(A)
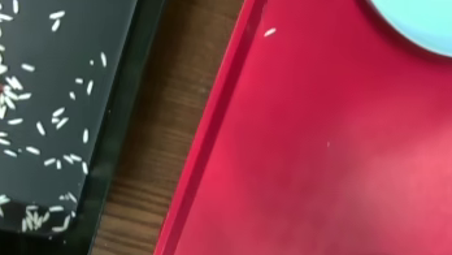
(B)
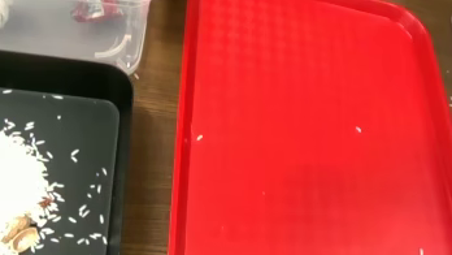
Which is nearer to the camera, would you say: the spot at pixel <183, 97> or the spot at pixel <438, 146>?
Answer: spot at pixel <183, 97>
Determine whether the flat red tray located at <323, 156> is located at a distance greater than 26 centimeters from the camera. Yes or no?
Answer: yes
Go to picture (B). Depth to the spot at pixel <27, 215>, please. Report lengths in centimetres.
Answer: 30.9
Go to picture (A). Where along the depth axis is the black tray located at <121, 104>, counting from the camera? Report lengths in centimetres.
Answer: 20.2
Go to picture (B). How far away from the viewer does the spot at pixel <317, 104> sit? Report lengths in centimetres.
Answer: 42.9
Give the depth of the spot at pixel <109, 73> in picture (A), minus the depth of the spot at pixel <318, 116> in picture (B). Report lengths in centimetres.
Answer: -20.9
